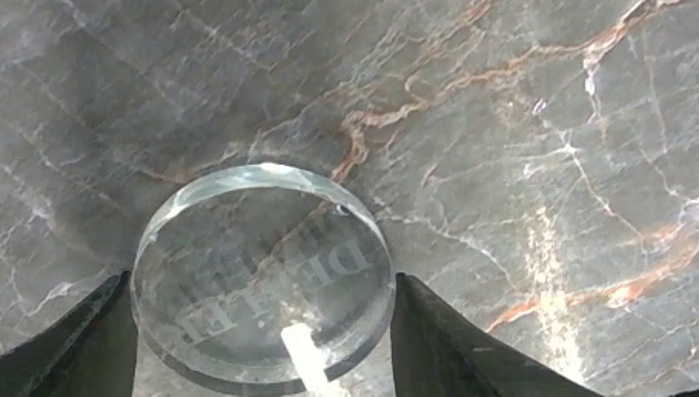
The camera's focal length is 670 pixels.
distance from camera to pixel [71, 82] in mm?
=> around 123 mm
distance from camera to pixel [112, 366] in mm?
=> around 117 mm
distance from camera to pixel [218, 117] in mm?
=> around 131 mm
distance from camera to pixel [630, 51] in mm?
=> around 138 mm
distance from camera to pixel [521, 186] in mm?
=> around 150 mm
